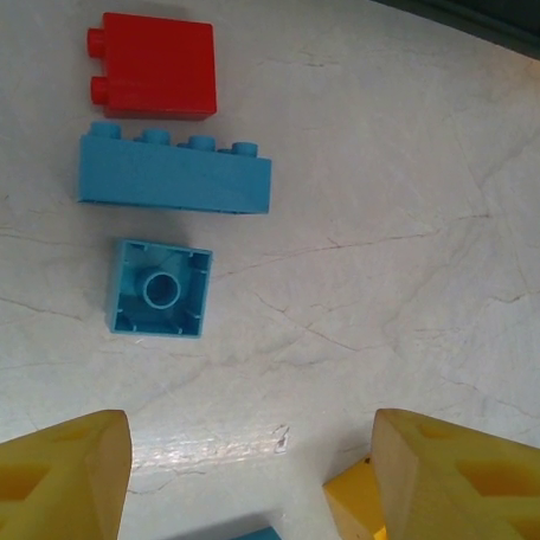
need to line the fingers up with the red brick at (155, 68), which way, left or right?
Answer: left
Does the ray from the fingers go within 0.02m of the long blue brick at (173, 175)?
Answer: no
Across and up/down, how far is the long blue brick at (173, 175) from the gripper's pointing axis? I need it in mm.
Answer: left by 24mm, up by 31mm
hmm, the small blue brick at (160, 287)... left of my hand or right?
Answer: left
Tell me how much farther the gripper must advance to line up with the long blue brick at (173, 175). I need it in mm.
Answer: roughly 77mm
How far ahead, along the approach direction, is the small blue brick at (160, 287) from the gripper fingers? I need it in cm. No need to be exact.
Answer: roughly 8cm
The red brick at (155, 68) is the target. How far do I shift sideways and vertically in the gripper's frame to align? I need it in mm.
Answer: left by 32mm, up by 62mm
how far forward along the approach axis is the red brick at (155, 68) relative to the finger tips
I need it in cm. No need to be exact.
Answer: roughly 10cm
